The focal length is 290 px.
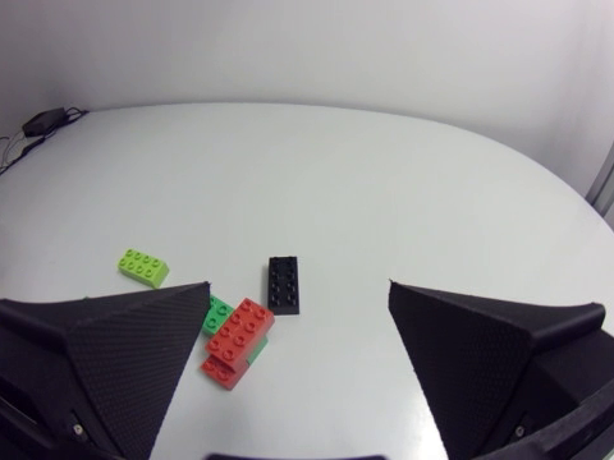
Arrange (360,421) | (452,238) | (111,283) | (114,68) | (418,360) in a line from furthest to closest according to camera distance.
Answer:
(114,68) → (452,238) → (111,283) → (360,421) → (418,360)

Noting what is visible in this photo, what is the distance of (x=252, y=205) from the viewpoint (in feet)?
1.343

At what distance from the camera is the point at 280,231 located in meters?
0.373

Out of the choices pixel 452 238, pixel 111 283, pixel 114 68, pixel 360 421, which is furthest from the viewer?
pixel 114 68

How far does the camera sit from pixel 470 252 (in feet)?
1.127

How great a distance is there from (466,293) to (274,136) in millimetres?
437

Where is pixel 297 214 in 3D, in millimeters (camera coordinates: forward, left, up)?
(395, 13, 22)

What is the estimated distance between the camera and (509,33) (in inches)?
16.06

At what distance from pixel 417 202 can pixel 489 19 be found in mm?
459

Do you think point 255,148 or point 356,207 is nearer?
point 356,207

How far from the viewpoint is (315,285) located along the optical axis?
0.319m

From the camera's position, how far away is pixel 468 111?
584 millimetres

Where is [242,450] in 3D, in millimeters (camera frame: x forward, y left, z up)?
(195, 55, -193)

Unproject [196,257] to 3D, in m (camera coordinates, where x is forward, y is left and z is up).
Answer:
(0.344, 0.137, -0.035)

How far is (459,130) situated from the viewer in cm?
58.6

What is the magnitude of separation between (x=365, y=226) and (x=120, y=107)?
2.871ft

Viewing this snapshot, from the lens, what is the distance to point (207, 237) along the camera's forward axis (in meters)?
0.367

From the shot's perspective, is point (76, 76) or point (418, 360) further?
point (76, 76)

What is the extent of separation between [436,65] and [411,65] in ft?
0.195

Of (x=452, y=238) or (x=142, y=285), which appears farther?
(x=452, y=238)

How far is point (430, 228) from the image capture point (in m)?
0.375

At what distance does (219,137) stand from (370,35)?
15.34 inches

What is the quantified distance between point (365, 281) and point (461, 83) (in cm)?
53.2
